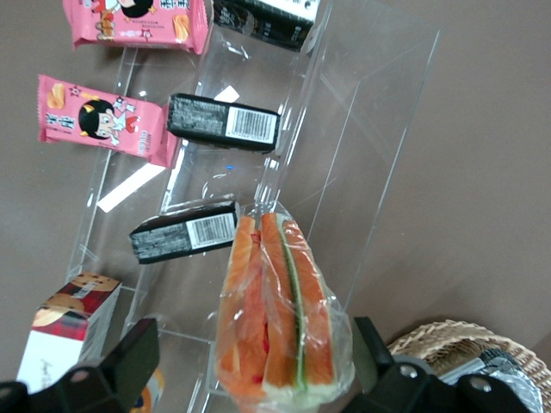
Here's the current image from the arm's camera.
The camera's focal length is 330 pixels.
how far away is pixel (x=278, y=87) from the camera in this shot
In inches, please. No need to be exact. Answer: Roughly 14 in.
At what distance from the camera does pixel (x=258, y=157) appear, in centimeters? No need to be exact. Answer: Approximately 37 cm.
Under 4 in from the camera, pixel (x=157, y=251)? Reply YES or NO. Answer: NO
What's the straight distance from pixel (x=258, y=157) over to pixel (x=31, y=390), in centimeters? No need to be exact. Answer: Close to 29 cm.
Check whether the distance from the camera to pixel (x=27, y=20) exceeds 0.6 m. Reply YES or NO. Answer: NO
